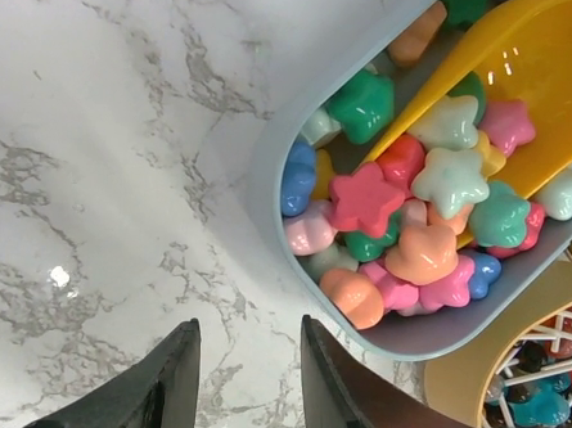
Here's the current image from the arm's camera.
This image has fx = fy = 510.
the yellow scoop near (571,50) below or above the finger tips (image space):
above
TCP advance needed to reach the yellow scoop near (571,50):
8.8 cm
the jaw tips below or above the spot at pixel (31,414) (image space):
above
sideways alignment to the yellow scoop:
right: 11.2 cm
